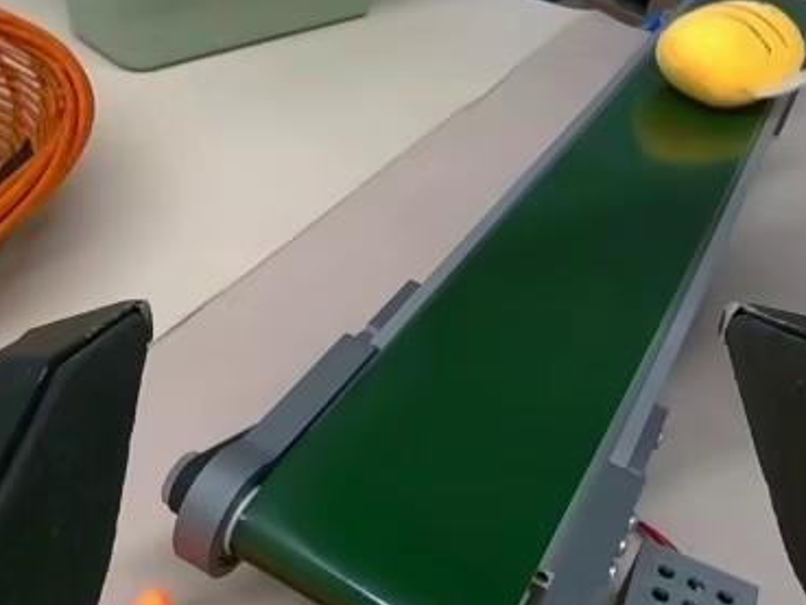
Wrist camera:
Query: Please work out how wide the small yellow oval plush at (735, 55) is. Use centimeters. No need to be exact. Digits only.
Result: 8
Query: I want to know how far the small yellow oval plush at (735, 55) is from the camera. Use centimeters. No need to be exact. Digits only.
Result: 46
